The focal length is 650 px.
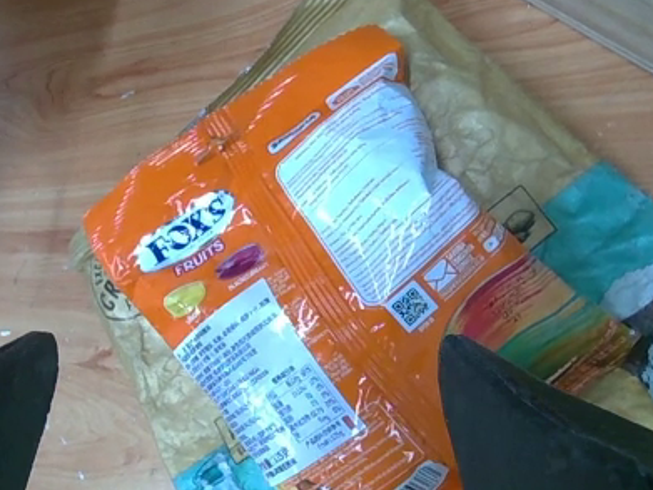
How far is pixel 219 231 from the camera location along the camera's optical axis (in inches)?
9.15

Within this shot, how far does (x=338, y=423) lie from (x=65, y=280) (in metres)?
0.204

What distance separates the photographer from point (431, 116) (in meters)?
0.243

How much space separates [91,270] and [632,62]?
24.5 centimetres

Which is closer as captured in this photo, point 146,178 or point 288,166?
point 288,166

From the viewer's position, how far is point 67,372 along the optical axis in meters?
0.327

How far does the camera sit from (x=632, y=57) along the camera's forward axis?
0.249m

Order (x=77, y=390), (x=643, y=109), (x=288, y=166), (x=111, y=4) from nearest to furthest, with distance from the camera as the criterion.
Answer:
1. (x=288, y=166)
2. (x=643, y=109)
3. (x=77, y=390)
4. (x=111, y=4)

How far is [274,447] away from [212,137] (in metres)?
0.114

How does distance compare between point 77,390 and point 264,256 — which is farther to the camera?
point 77,390

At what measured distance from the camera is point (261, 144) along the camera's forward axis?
9.25 inches

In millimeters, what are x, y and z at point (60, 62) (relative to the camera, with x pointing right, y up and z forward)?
(-165, 113, 394)

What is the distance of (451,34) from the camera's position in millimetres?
255

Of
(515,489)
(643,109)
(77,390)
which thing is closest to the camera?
(515,489)

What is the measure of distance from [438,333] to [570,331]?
0.043m

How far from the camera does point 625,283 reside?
0.227m

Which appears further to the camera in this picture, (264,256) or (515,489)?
(264,256)

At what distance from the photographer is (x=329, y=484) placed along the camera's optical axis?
211mm

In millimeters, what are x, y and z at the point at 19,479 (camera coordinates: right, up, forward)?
(-62, -47, 124)

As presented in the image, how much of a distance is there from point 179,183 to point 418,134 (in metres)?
0.091

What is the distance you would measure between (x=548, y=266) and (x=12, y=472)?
0.604 feet

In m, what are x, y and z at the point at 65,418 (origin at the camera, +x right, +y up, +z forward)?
(-0.133, -0.089, 0.319)

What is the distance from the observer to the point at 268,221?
223 millimetres
